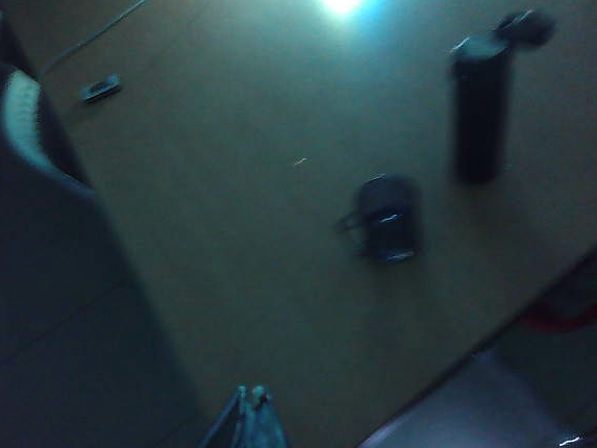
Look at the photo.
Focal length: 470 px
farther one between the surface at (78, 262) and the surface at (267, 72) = The surface at (78, 262).
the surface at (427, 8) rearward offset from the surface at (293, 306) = 35 cm.
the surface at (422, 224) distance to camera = 69 cm.
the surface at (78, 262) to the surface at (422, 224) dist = 165 cm.
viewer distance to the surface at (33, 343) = 174 cm.
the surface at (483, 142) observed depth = 62 cm.
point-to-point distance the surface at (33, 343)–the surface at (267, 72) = 138 cm.
